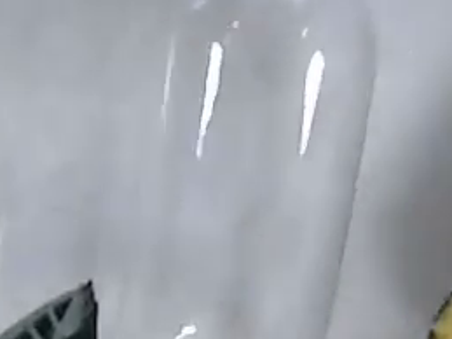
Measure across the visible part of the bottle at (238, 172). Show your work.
True size: about 4.8 cm
Edges: (143, 155), (352, 193)
Size in pixels = sqrt((352 - 143)^2 + (193 - 155)^2) = 212 px
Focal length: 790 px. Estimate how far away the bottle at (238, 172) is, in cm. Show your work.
Depth = focal length * true size / size in pixels = 790 * 4.8 / 212 = 17.9 cm
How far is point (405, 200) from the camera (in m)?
0.178
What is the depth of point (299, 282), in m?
0.179
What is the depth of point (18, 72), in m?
0.163
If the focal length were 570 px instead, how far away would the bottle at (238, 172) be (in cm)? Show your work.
Depth = focal length * true size / size in pixels = 570 * 4.8 / 212 = 12.9 cm
